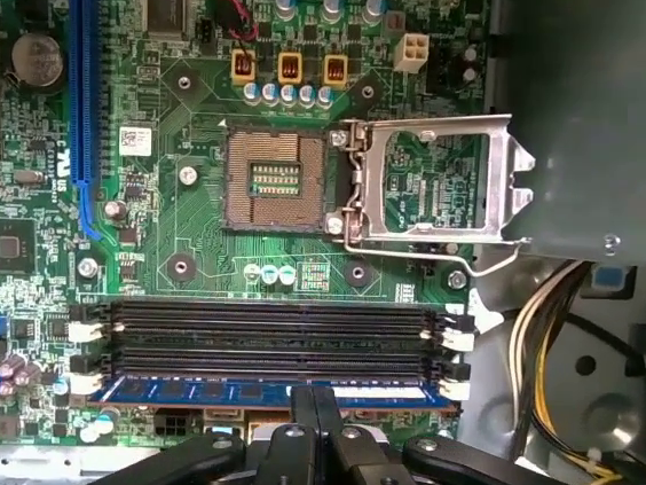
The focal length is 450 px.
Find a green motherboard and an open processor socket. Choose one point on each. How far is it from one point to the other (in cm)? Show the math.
Green motherboard: pixel (201, 244), depth ≈ 19.0 cm
Open processor socket: pixel (273, 175), depth ≈ 18.8 cm
Difference across the image ≈ 4.1 cm
Depth difference = 19.0 - 18.8 = 0.2 cm
Distance = √(difference across the image² + depth difference²) = √(4.1² + 0.2²) = 4.1 cm
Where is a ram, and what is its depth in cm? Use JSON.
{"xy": [210, 392], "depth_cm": 17.2}
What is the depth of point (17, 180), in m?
0.18
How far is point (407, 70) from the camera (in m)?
0.18
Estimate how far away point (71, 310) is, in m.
0.17
